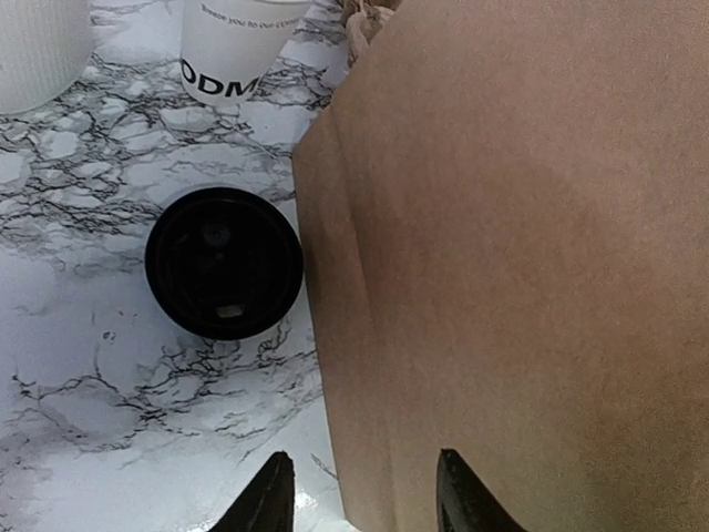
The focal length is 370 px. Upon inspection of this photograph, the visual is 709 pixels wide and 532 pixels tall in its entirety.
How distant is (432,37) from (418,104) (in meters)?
0.030

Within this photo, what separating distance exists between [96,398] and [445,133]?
0.214 meters

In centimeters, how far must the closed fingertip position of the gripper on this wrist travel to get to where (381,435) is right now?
8.6

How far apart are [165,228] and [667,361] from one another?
0.731ft

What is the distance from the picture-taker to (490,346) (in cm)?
12.1

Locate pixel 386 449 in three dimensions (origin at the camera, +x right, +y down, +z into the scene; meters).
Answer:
(0.012, 0.087, 0.171)

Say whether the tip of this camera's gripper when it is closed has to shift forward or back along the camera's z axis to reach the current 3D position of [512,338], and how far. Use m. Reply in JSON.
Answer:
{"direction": "forward", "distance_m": 0.021}

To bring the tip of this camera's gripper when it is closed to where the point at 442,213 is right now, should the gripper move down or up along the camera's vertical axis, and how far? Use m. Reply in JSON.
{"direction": "up", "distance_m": 0.075}

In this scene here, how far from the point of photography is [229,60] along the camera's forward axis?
0.194m

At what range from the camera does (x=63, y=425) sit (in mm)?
146

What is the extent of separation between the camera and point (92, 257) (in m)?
0.178

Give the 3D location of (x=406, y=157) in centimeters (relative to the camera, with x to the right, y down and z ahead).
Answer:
(1.9, -4.9, 15.3)

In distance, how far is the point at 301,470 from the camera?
20.4 cm

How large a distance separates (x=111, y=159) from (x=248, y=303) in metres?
0.131

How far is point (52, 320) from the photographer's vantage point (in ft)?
0.517

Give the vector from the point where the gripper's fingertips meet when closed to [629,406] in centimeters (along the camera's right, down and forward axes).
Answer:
(7.4, -1.6, -1.2)

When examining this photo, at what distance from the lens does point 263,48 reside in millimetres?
193

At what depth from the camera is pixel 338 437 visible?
0.212 metres

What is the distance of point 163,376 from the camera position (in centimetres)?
18.3

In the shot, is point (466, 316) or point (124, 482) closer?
point (466, 316)

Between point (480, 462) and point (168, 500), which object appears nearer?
point (480, 462)

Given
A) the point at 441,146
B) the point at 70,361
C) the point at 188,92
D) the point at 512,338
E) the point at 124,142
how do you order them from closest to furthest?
the point at 512,338 < the point at 441,146 < the point at 70,361 < the point at 124,142 < the point at 188,92

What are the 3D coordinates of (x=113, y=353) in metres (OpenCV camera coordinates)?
(-0.136, 0.044, 0.172)

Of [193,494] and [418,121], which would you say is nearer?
[418,121]

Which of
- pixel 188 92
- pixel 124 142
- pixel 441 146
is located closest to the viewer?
pixel 441 146

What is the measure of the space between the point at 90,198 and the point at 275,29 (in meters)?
0.148

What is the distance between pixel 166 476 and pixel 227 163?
0.198m
